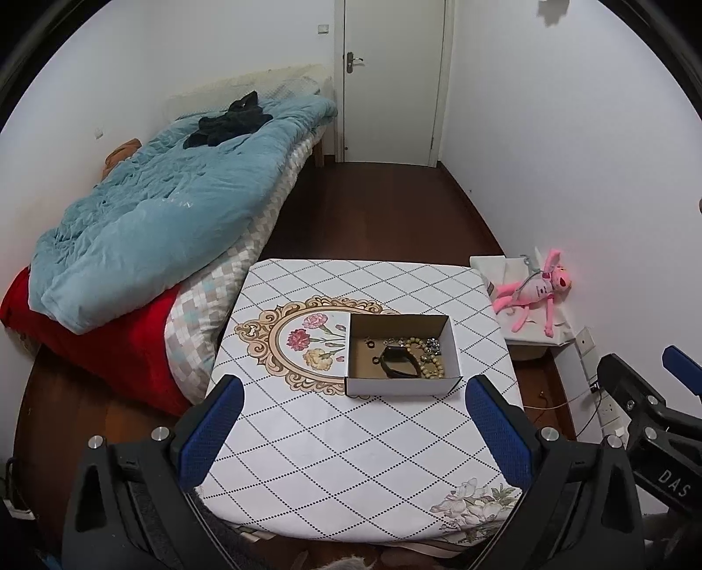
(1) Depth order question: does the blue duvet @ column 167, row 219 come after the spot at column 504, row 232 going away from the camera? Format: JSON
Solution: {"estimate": false}
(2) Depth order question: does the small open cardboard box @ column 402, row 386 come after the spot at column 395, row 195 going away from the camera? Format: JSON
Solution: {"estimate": false}
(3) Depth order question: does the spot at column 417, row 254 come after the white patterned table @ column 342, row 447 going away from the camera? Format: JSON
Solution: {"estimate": true}
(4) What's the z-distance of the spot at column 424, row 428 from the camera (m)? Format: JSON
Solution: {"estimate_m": 0.38}
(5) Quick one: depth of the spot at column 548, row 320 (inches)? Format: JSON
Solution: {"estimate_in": 31}
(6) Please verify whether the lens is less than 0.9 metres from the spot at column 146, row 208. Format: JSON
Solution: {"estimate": true}
